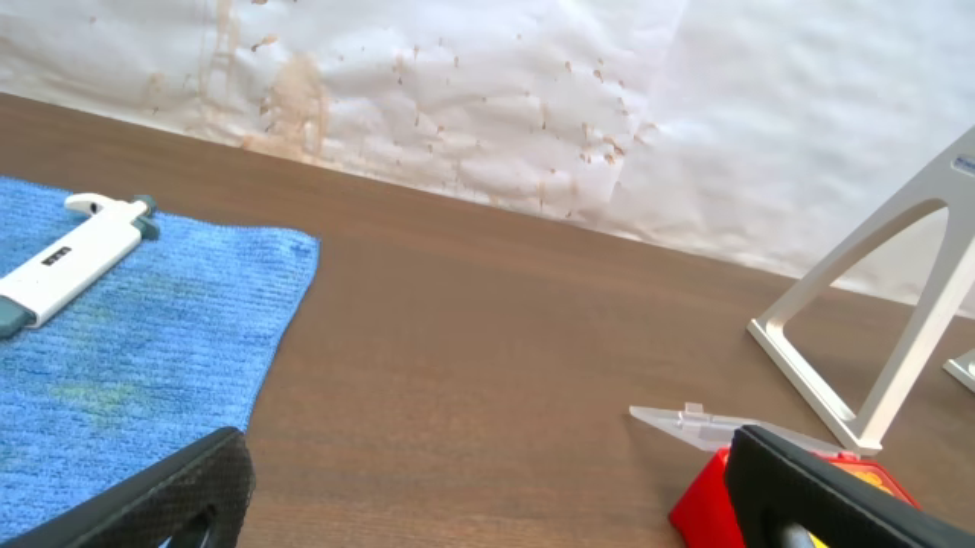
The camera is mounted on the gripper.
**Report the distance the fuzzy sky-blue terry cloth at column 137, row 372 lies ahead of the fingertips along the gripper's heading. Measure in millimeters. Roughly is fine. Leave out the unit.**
141

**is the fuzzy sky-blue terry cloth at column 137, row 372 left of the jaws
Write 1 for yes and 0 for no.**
1

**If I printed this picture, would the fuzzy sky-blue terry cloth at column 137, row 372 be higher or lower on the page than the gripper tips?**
higher

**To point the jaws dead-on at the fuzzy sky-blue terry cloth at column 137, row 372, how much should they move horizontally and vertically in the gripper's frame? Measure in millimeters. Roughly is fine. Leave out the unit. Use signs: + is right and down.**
(-203, 99)

